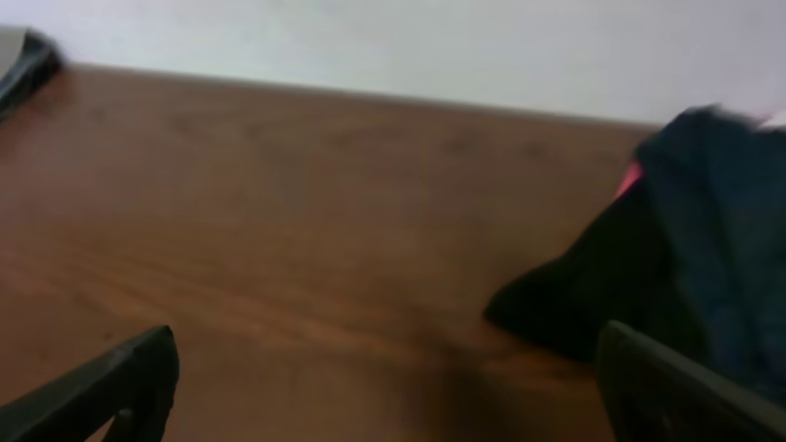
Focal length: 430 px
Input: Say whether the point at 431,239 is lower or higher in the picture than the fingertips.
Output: higher
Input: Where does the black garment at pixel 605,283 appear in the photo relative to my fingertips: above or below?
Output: above
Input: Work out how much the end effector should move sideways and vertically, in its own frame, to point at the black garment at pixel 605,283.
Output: 175 millimeters to the right, 124 millimeters down
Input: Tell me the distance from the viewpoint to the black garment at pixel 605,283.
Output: 333 millimeters
